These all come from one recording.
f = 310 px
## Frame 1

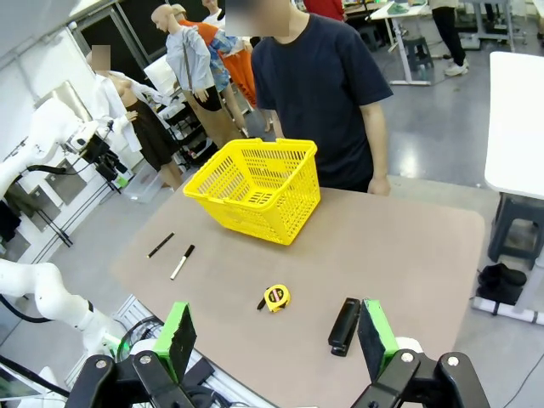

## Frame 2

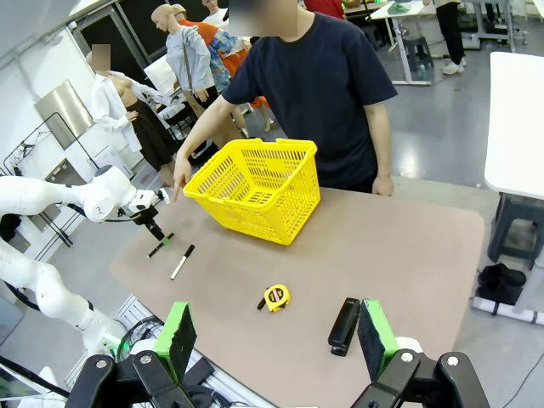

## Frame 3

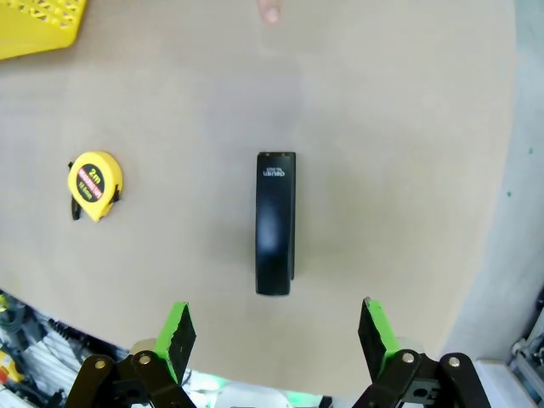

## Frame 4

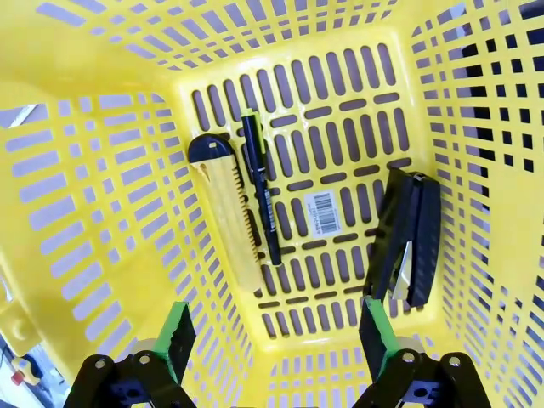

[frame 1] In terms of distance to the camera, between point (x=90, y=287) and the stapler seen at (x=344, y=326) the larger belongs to point (x=90, y=287).
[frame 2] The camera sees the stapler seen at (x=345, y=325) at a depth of 2 feet.
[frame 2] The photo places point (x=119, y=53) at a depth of 12 feet.
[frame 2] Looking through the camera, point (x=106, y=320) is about 3 feet away.
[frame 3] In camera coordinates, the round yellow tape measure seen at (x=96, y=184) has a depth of 1 foot.
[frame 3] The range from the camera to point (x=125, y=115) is 1 foot.
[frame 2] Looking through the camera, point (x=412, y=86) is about 10 feet away.
